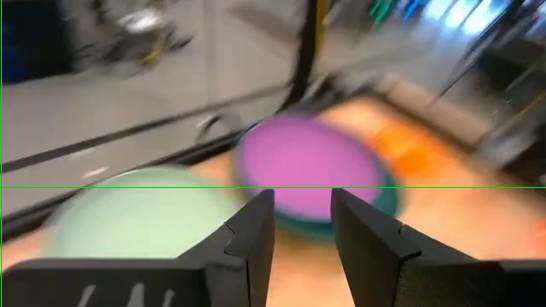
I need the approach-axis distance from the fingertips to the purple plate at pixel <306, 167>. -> About 29.4 centimeters.
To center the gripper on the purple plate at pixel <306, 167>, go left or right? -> Right.
